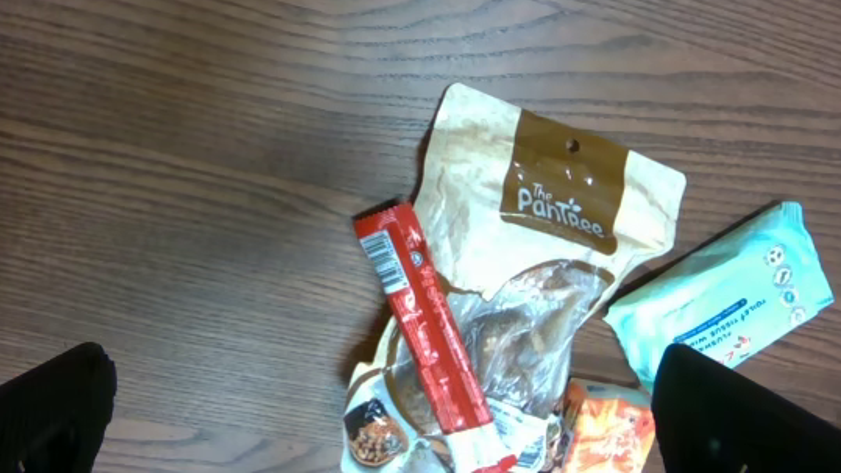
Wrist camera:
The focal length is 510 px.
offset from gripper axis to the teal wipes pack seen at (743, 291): right by 215 millimetres and down by 108 millimetres
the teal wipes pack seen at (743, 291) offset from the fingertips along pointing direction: 168 millimetres
